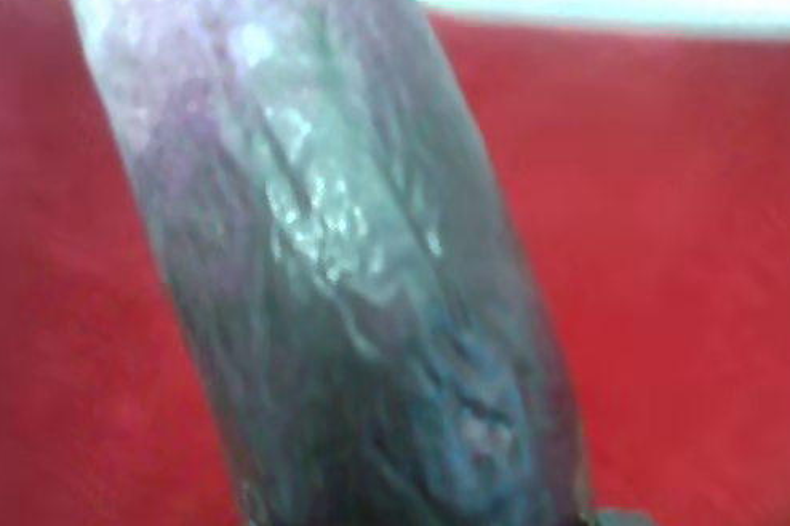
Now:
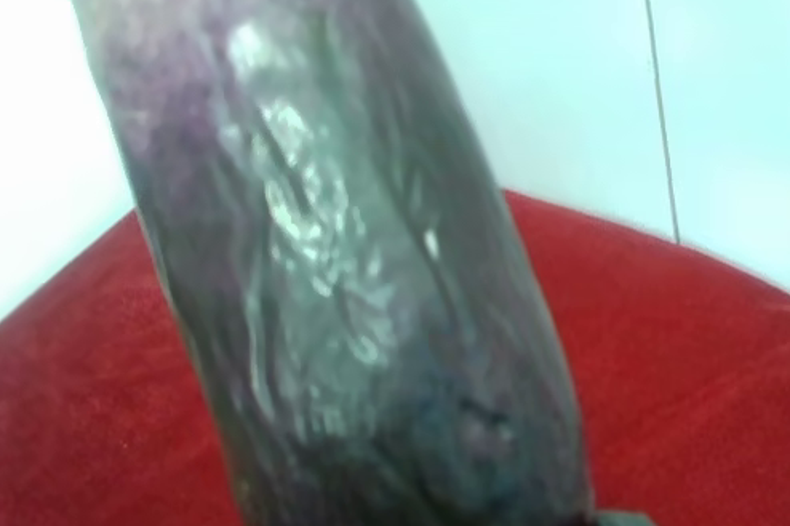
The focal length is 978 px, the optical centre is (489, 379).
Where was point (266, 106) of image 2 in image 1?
moved
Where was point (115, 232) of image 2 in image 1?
out of view
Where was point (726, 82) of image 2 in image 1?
out of view
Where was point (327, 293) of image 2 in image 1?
moved
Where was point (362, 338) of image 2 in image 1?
moved
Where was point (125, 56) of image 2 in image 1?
moved
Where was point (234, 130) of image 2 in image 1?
moved
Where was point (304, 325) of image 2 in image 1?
moved
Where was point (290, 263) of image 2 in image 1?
moved
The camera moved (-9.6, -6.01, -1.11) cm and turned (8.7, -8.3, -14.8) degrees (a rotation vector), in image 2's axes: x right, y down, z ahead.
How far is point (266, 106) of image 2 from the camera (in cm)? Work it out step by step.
In image 1: it moved, so can't triangulate
Depth by eye ≈ 8.9 cm
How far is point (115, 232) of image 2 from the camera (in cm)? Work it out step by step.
In image 1: out of view, so can't triangulate
Depth by eye ≈ 69.3 cm
